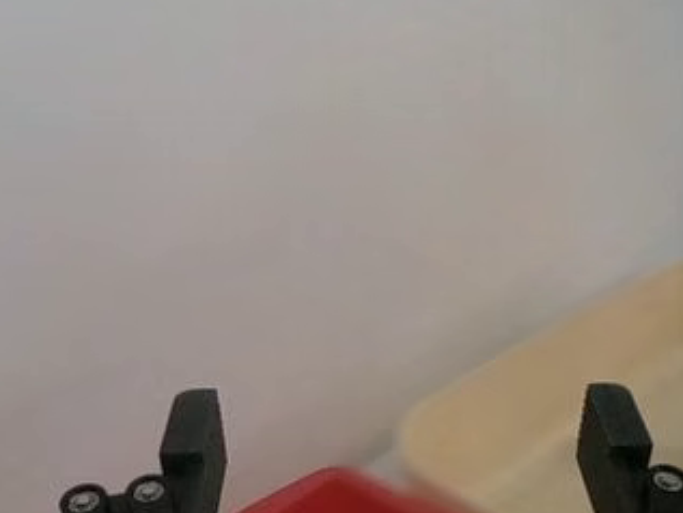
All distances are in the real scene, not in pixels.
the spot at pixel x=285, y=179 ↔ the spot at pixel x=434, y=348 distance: 188 mm.
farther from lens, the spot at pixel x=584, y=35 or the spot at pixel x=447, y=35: The spot at pixel x=584, y=35.
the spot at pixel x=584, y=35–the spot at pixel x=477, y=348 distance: 251 mm.
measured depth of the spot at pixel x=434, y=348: 578 mm.
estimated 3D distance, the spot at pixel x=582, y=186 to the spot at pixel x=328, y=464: 330 mm.
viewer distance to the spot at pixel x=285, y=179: 449 mm.
